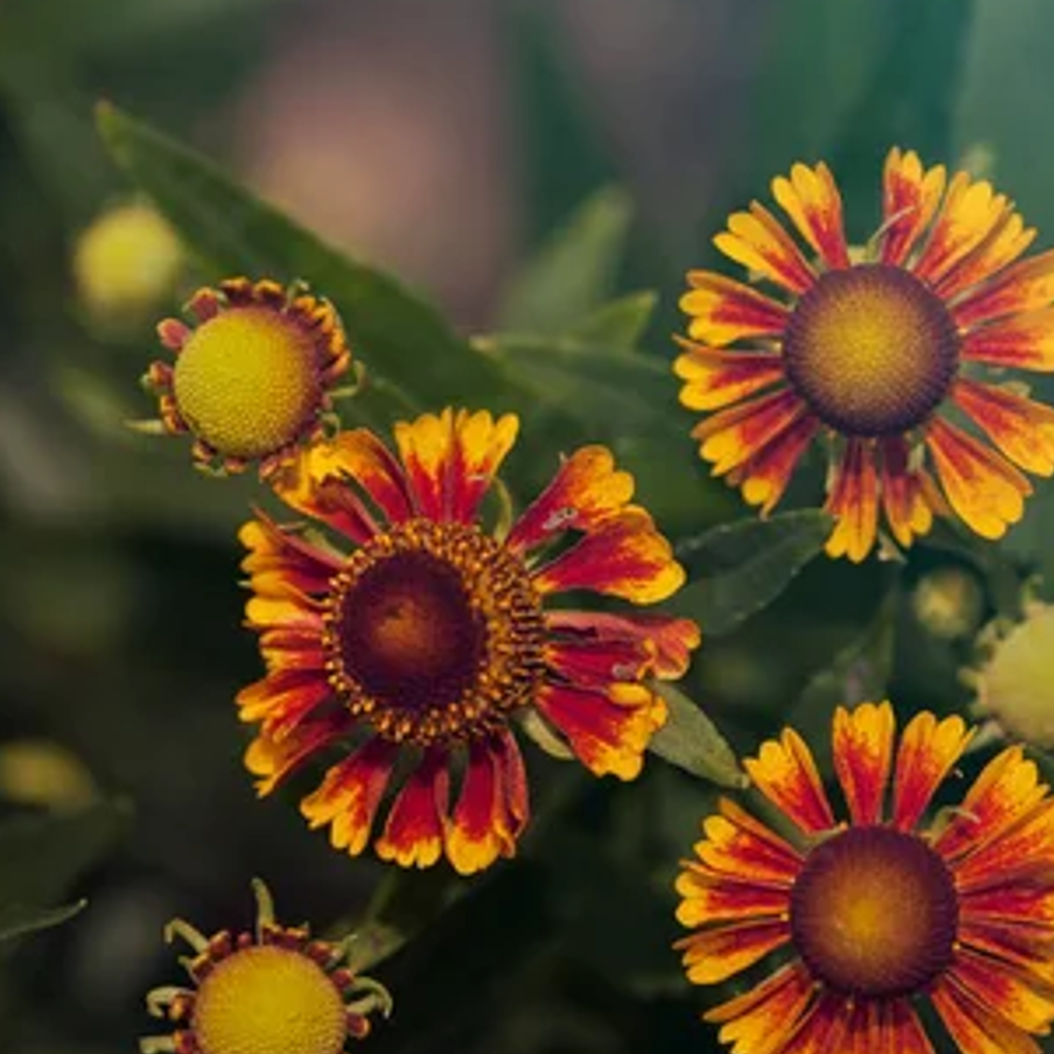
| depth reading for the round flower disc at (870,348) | 0.354 m |
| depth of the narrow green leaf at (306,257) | 0.392 m |
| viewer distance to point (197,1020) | 0.348 m |
